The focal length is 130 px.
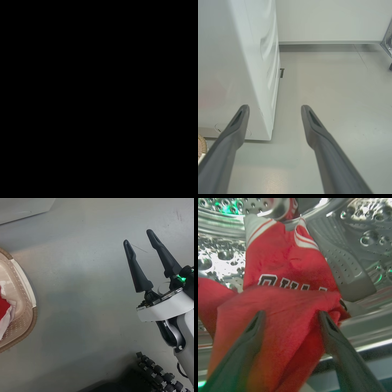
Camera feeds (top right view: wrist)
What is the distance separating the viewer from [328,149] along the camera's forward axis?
75 millimetres

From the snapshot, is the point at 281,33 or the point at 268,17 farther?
the point at 281,33

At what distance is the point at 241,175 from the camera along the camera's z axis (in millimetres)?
363

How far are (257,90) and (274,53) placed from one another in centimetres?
27.4

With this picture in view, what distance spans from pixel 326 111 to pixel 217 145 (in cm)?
51.9

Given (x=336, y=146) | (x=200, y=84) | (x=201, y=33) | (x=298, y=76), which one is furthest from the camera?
(x=298, y=76)

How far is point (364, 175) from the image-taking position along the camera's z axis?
0.396 metres

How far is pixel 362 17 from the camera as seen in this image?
2.335 ft

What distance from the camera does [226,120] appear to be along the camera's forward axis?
0.323 m

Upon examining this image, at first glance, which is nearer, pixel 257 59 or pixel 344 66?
pixel 257 59

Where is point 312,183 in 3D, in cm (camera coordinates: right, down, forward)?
(5.0, 24.1, 36.9)

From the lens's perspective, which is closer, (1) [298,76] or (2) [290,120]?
(2) [290,120]

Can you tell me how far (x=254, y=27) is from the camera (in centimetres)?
22.8

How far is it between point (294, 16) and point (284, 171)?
69.8 centimetres

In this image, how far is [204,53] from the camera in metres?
0.190

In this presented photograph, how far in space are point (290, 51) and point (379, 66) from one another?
49.4 cm

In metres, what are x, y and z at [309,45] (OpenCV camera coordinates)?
(0.090, -0.346, 0.940)

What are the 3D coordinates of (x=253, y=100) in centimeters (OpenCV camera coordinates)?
(-8.7, 0.7, 27.4)

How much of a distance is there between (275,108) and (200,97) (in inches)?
12.76

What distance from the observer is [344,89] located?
25.58 inches

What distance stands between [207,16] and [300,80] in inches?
21.60

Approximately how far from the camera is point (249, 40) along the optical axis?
20.5cm

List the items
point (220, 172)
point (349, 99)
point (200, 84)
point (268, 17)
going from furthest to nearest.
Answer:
point (349, 99), point (268, 17), point (200, 84), point (220, 172)
